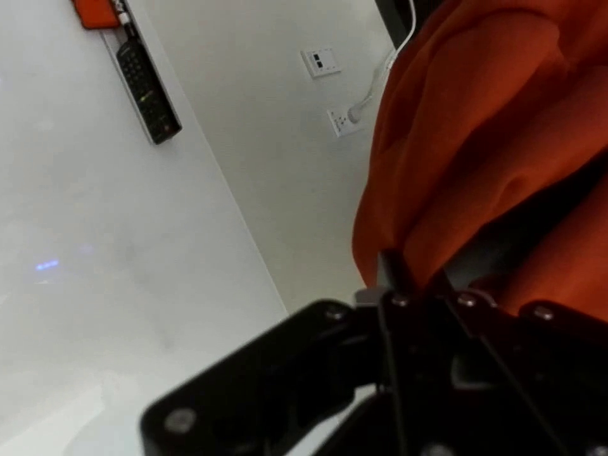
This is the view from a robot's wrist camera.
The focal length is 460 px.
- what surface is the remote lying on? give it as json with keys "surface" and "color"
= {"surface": "smooth, glossy flat surface", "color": "white"}
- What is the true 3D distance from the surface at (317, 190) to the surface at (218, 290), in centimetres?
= 36.7
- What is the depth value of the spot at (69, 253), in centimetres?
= 66.2
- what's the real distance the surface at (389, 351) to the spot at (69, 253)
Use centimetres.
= 66.2
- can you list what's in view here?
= there's a black remote, an orange-red cloth, a small orange-red item at the top, a wall outlet with a white cord plugged in, a switch plate and a black gripper.
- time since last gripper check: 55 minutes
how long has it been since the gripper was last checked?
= it's been 55 minutes since the last gripper check.
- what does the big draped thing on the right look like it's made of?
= soft fabric or cloth
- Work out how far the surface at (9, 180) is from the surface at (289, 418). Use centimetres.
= 67.3
